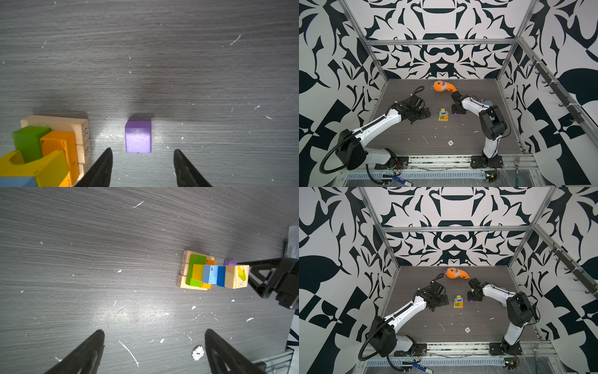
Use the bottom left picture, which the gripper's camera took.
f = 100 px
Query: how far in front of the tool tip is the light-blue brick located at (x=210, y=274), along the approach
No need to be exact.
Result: In the pointing direction, the distance still to close between the jaws and the light-blue brick located at (x=210, y=274) is 88mm.
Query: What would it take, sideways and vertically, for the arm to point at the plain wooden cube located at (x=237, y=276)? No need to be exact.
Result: Centering the claw on the plain wooden cube located at (x=237, y=276) means moving it 119mm to the right and 23mm up.
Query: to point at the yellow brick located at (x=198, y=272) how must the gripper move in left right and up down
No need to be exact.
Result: To face the yellow brick located at (x=198, y=272) head-on, the hand should translate 87mm to the right and 8mm up.
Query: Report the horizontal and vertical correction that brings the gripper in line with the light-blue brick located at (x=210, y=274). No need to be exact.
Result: The planar move that aligns the end effector with the light-blue brick located at (x=210, y=274) is 94mm to the right and 16mm up.
